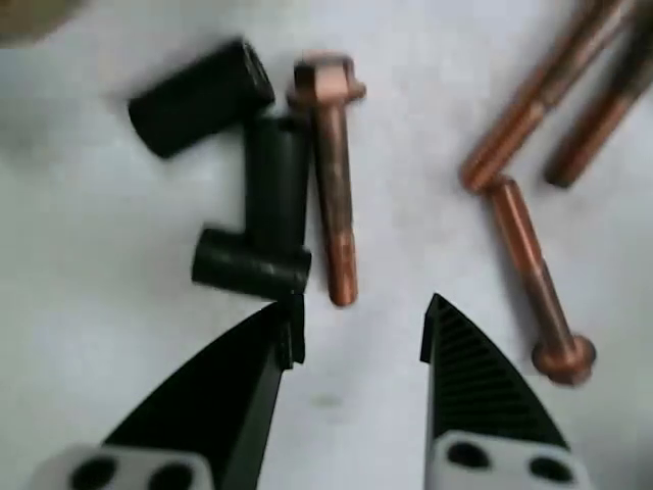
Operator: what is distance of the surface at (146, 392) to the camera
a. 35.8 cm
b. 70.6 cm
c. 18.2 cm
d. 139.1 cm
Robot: c.
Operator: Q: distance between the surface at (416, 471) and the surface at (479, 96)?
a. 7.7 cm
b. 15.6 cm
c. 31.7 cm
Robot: b.
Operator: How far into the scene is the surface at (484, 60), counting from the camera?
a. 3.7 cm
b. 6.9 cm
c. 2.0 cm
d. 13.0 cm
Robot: d.
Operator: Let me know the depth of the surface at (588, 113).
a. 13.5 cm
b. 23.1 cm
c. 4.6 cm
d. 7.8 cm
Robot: a.
